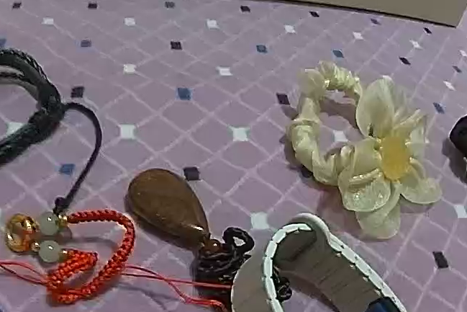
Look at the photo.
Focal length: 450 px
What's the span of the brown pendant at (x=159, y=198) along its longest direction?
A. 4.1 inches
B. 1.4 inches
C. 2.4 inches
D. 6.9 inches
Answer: B. 1.4 inches
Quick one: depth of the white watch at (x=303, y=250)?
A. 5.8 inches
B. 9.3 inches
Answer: A. 5.8 inches
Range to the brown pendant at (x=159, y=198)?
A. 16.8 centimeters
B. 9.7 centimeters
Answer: A. 16.8 centimeters
